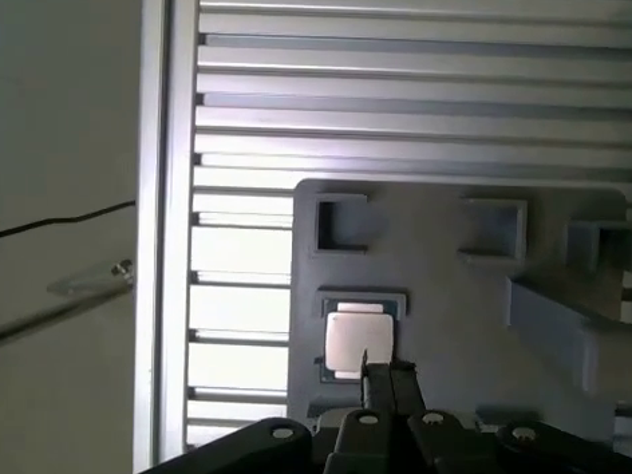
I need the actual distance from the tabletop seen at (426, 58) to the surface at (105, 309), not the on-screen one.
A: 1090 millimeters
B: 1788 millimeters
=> A
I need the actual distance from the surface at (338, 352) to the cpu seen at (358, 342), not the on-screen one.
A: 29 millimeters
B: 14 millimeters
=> B
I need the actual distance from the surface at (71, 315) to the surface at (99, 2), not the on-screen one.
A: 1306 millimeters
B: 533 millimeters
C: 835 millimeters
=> C
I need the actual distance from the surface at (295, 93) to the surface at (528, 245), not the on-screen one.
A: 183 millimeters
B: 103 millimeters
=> A
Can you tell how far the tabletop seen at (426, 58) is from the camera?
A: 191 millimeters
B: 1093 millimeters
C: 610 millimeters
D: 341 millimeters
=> D
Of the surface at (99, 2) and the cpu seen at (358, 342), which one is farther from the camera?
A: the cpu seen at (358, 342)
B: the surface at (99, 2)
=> B
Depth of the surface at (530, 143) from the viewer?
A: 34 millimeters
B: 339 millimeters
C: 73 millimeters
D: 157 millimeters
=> B
